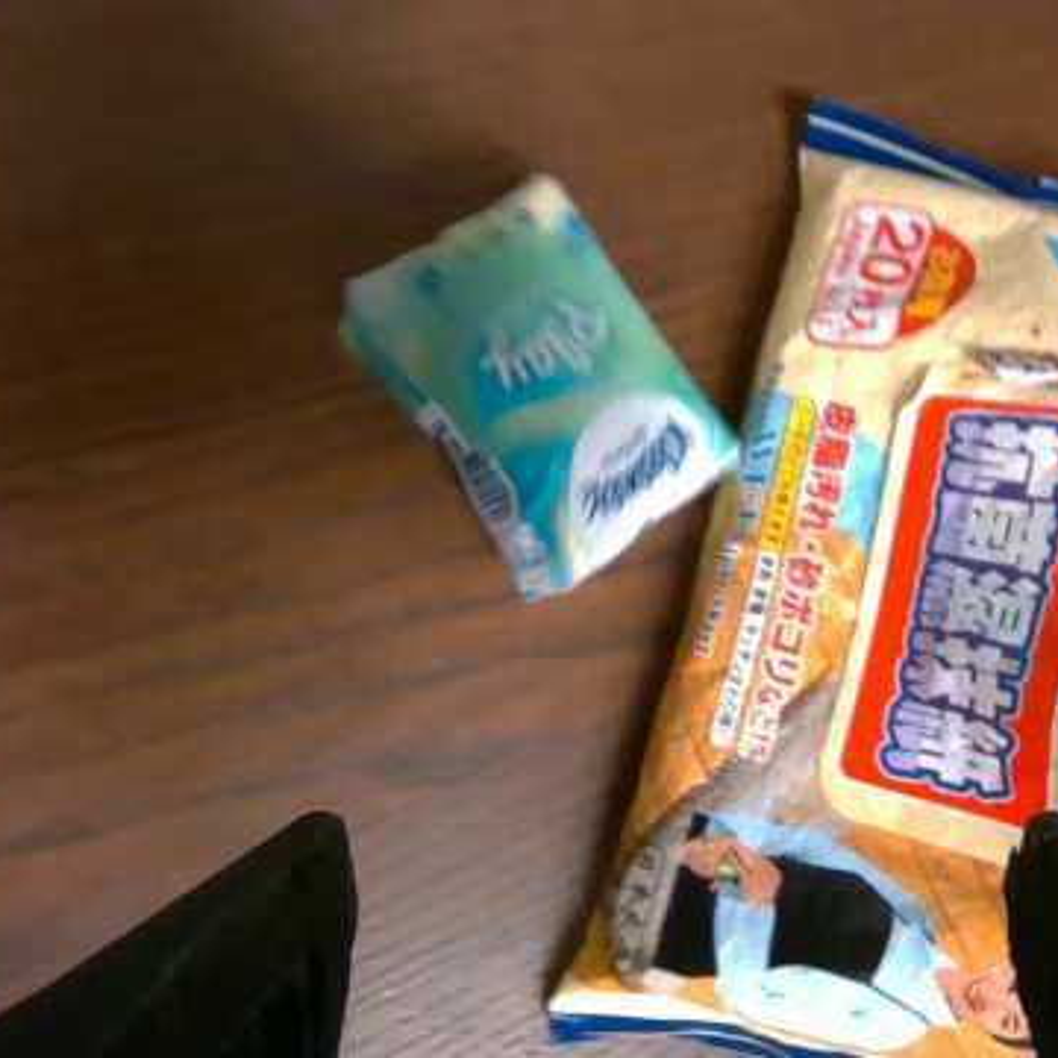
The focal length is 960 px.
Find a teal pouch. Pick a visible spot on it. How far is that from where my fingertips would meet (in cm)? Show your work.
Where the fingertips would meet: pixel (663, 869), depth: about 9.5 cm
Teal pouch: pixel (501, 327), depth: about 18.4 cm
Ahead = object depth - fingertip depth = 18.4 - 9.5 = 8.9 cm
Right of the fingertips: about -3.2 cm
Down from the fingertips: about -7.3 cm
Distance = sqrt(ahead^2 + right^2 + down^2) = sqrt(8.9^2 + (-3.2)^2 + (-7.3)^2) = 11.9 cm
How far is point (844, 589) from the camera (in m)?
0.204
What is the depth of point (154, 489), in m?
0.194
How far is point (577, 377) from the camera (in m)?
0.188
